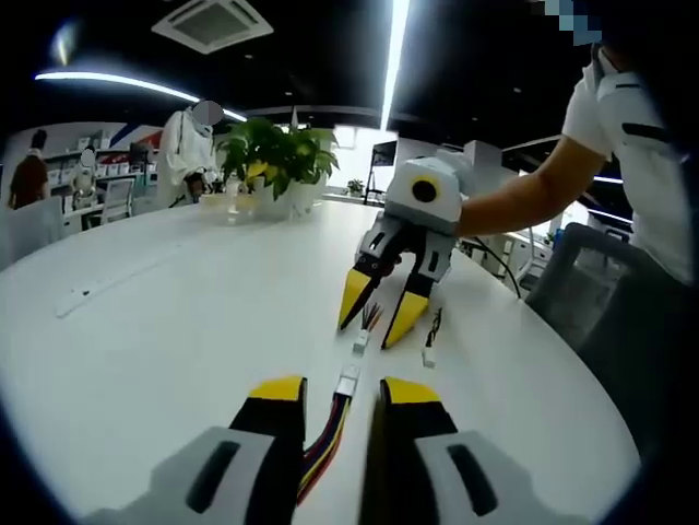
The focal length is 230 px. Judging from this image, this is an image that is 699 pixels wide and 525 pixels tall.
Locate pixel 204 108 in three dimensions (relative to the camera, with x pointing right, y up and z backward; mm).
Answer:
(-911, 1054, -992)

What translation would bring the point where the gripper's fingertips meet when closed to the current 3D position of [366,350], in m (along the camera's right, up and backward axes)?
(0.018, -0.008, -0.042)

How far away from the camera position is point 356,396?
0.123 metres

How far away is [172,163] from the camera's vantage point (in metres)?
0.897

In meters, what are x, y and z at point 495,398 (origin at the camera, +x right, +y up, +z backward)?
(0.105, -0.088, -0.118)

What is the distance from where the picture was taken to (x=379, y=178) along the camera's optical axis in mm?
4090

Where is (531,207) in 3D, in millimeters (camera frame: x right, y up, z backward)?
(290, 102, -263)

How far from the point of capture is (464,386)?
0.132 m

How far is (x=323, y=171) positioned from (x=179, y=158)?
0.946m

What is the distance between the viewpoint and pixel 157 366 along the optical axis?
4.12 inches

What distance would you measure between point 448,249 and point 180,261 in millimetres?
347

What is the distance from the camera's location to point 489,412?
10.7cm

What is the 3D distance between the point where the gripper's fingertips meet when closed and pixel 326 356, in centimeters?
3.3

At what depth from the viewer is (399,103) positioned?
3.421 meters

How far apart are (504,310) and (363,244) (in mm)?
219

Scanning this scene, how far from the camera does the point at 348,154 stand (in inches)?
199.22

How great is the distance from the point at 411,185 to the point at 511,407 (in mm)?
205

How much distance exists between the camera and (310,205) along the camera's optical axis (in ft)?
2.162

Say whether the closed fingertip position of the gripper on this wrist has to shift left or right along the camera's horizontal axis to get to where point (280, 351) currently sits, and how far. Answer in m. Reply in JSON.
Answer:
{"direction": "left", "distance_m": 0.044}

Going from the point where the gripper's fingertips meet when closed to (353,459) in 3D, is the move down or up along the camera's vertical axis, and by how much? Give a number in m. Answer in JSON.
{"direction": "down", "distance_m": 0.038}

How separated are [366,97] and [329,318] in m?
4.700

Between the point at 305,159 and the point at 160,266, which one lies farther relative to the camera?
the point at 305,159

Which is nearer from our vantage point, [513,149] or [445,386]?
[445,386]

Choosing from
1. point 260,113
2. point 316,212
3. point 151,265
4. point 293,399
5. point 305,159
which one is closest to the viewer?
point 293,399

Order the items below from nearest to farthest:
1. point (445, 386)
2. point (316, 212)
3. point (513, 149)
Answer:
point (445, 386) → point (316, 212) → point (513, 149)

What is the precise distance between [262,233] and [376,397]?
43.5cm
